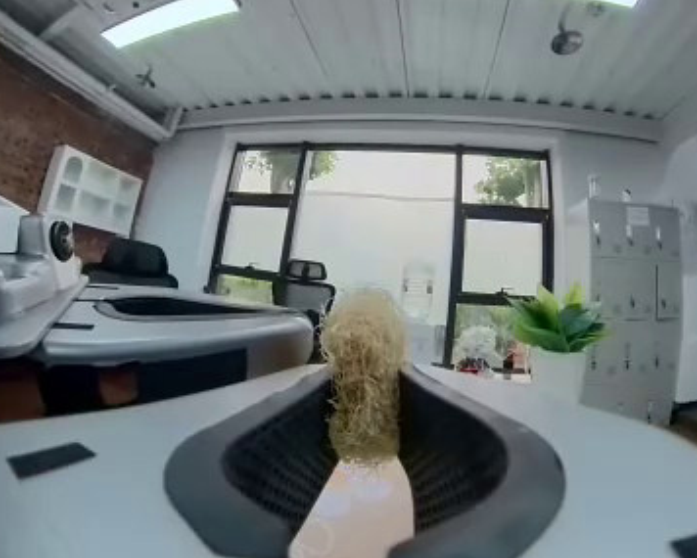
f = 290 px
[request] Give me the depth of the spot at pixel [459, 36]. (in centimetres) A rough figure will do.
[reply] 154 cm
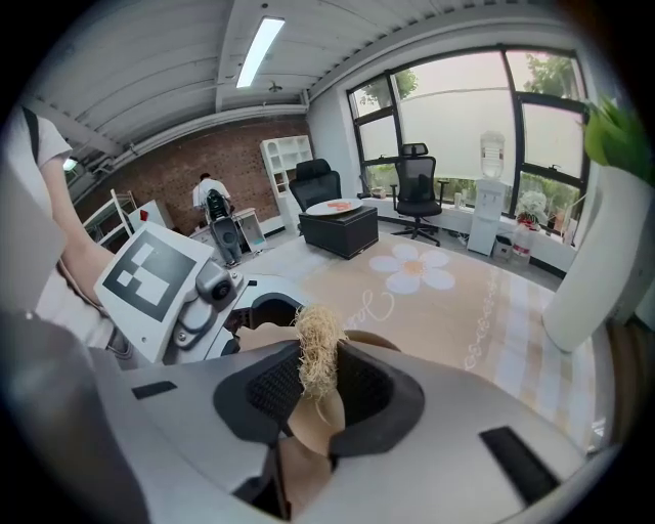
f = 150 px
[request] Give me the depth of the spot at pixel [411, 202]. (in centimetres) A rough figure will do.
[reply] 172 cm
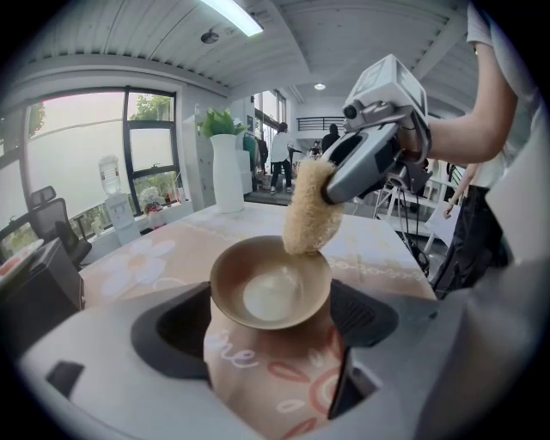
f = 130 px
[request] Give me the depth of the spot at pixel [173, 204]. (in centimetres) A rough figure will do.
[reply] 202 cm
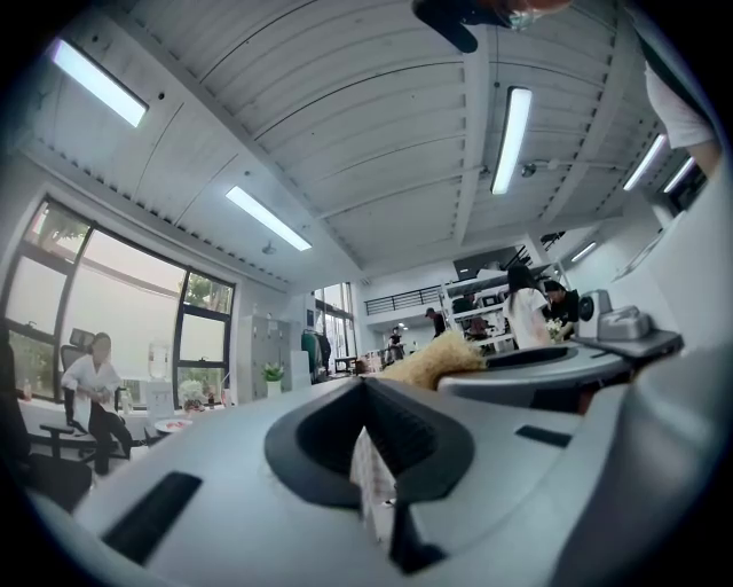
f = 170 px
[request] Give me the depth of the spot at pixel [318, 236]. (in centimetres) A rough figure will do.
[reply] 250 cm
